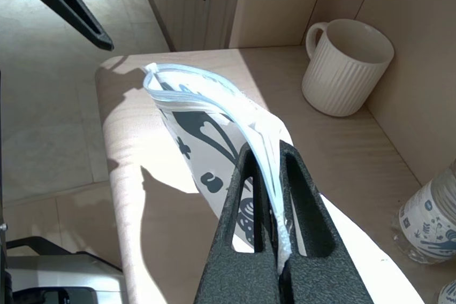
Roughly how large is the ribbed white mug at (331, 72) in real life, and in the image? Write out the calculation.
Physical size ≈ 12.2 cm
Edges: (311, 104), (364, 23)
Size in the image = √((364 − 311)² + (104 − 23)²) = 97 px
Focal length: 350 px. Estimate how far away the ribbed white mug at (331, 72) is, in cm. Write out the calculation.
Depth = focal length × physical size / size in the image = 350 × 12.2 / 97 = 44.0 cm
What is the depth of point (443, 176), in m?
0.310
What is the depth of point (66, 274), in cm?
76.0
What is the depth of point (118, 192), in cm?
36.0
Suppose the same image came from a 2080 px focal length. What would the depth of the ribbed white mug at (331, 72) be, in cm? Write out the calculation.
Depth = focal length × physical size / size in the image = 2080 × 12.2 / 97 = 261.6 cm
